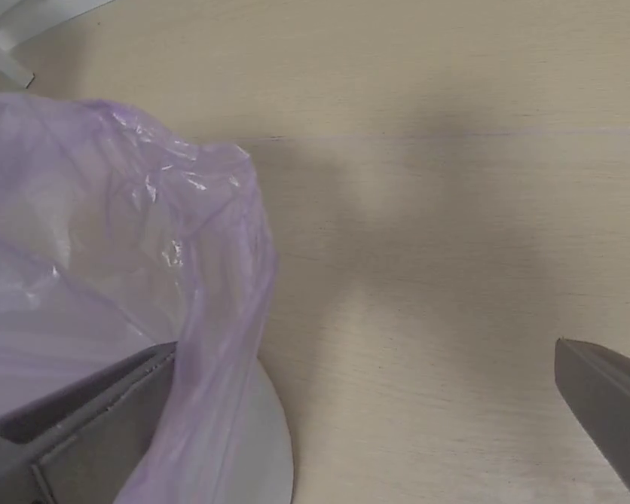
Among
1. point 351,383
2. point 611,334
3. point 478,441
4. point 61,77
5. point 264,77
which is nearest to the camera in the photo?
point 611,334

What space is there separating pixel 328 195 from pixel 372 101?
0.242ft

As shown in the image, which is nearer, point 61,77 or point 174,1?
point 174,1

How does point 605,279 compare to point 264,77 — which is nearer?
point 605,279

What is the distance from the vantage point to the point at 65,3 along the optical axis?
52.2cm

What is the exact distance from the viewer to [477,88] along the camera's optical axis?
22.1cm

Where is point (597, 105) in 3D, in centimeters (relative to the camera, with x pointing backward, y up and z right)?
(-18.3, 8.0, 16.7)

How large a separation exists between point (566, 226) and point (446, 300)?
0.08 metres

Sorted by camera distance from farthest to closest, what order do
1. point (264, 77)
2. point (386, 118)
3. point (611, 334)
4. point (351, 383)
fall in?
point (264, 77), point (386, 118), point (351, 383), point (611, 334)

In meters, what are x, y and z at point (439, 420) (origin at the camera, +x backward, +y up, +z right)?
(-0.197, -0.090, 0.062)

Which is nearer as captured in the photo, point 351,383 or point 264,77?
point 351,383

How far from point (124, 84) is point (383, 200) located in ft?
1.16

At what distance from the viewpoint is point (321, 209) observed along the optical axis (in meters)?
0.26

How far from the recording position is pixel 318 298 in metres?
0.24

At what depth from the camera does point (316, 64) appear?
0.29 m

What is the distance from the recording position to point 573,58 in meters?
0.19

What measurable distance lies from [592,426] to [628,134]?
18.2 cm

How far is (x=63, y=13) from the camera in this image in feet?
1.81

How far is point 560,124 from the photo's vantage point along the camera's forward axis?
0.19 meters

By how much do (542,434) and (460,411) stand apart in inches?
1.66

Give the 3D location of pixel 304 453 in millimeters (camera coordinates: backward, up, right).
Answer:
(-227, -119, -8)

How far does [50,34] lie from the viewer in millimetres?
598

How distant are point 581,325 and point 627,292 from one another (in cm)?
2.9
